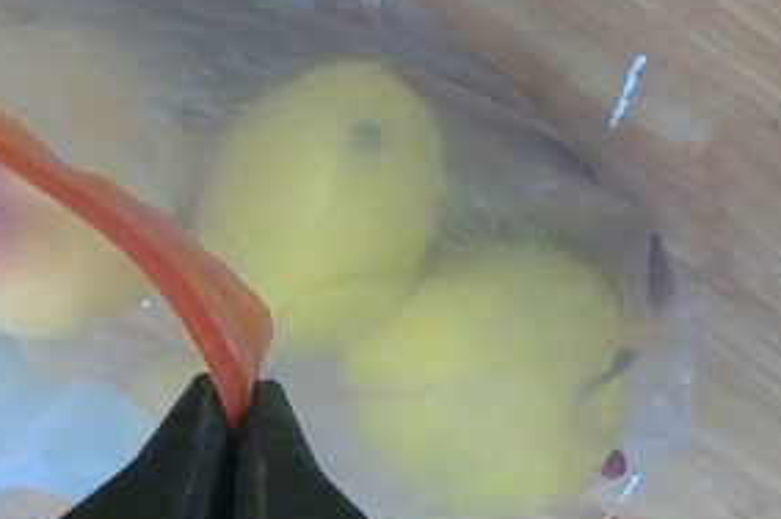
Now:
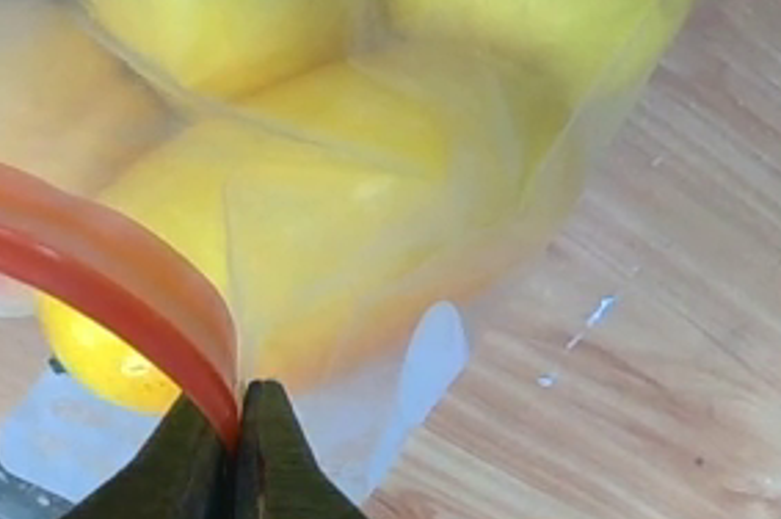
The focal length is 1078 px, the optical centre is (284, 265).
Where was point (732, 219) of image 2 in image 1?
[747, 396]
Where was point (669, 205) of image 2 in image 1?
[688, 384]
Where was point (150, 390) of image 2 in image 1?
out of view
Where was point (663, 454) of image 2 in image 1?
out of view
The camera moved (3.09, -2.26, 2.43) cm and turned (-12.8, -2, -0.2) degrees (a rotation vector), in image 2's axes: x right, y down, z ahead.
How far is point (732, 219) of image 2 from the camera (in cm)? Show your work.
Match in image 1: (747, 396)
Lens distortion: small
Without the rotation = (747, 396) rotated by (12.8, 2, 0.2) degrees = (791, 156)
Shift in y = 156 - 219 = -63 px
Pixels from centre = 156 - 265 = -109 px
Depth = (focal length · move down - pixels from centre · move ahead) / shift = (1078 · (-2.26) - (-109) · 2.43) / (-63) = (-2436.28 - (-264.87)) / (-63) = -2171.41 / (-63) = 34.5 cm
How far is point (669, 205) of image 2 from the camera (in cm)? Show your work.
Match in image 1: (688, 384)
Lens distortion: small
Without the rotation = (688, 384) rotated by (12.8, 2, 0.2) degrees = (732, 144)
Shift in x = 732 - 669 = 63 px
Pixels from centre = 732 - 284 = 448 px
Depth = (focal length · move right - pixels from centre · move ahead) / shift = (1078 · 3.09 - 448 · 2.43) / 63 = (3331.02 - 1088.64) / 63 = 2242.38 / 63 = 35.6 cm
